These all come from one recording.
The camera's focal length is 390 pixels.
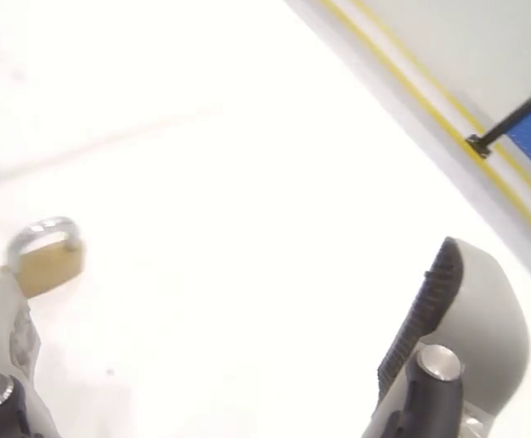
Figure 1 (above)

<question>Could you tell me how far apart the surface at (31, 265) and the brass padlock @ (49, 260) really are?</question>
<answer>0.9cm.</answer>
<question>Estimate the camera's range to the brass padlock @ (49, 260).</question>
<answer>19.3cm.</answer>
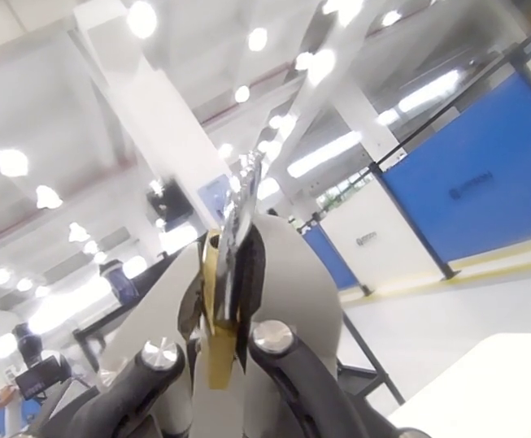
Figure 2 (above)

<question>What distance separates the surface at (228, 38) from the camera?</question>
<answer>419.6cm.</answer>
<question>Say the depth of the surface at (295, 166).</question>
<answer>616.7cm.</answer>
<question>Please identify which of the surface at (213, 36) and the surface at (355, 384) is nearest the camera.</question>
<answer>The surface at (355, 384).</answer>
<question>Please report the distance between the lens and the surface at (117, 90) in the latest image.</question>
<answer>273.2cm.</answer>
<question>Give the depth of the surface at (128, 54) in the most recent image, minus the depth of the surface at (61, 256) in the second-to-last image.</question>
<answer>250.1cm.</answer>
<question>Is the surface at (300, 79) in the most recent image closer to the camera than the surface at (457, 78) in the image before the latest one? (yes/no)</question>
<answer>No.</answer>
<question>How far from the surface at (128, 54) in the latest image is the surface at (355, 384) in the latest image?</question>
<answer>252.4cm.</answer>
